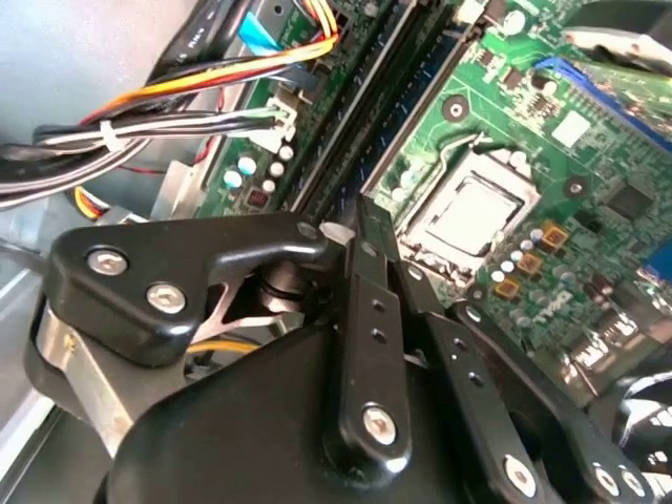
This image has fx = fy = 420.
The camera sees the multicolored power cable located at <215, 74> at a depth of 0.126 meters.
